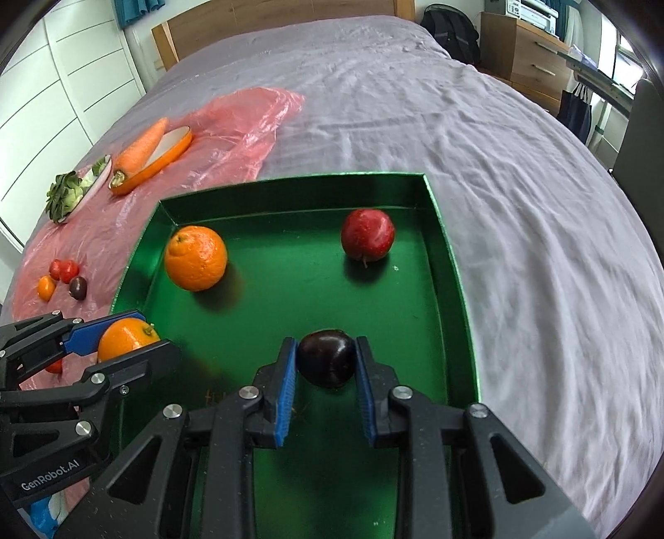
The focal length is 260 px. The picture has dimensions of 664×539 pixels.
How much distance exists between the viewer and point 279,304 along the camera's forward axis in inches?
6.15

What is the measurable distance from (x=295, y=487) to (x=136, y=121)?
3.122 ft

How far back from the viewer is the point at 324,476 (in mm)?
102

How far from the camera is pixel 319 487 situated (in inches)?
3.88

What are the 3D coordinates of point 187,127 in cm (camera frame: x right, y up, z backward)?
(-22.9, 25.3, -33.2)

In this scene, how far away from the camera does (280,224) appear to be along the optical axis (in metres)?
0.190

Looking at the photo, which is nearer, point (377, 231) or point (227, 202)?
point (377, 231)

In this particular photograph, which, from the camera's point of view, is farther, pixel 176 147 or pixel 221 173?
pixel 176 147

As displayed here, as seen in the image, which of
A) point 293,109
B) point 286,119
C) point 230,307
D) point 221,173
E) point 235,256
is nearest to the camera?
point 230,307

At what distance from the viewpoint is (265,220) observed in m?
0.194

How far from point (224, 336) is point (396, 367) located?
0.339ft

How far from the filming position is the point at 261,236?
0.612 ft

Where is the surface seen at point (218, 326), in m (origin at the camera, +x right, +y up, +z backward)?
(-0.068, -0.031, -0.153)

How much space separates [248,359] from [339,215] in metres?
0.120

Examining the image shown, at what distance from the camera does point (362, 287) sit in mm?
156

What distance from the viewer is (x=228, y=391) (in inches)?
5.13

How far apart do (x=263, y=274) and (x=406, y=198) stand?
0.385 feet
